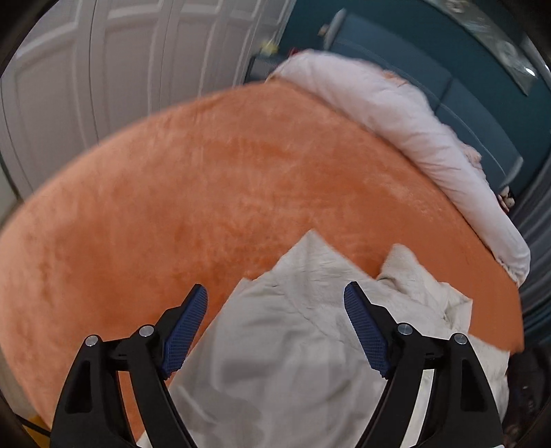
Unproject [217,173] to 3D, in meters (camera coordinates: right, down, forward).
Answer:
(-0.093, -0.091, 0.316)

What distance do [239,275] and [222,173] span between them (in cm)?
16.9

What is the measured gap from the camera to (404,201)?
1.568 feet

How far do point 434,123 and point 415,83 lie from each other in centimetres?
85.1

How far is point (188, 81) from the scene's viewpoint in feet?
3.202

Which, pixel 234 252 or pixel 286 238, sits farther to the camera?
pixel 286 238

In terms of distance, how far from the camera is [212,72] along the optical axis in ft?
3.560

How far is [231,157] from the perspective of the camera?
34.7 centimetres

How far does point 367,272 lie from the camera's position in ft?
0.996

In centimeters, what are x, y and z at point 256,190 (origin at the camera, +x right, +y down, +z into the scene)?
(-3.1, -6.4, 32.2)

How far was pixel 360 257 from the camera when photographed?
316 mm

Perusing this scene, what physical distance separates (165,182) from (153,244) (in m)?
0.103

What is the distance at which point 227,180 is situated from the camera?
0.314 metres

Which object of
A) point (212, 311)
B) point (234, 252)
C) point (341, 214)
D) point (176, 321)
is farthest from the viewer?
point (341, 214)

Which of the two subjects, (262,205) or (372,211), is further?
(372,211)

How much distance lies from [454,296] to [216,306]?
1.452 feet

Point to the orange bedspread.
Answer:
[207, 193]

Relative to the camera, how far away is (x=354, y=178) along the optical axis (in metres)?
0.448

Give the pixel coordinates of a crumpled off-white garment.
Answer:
[303, 324]
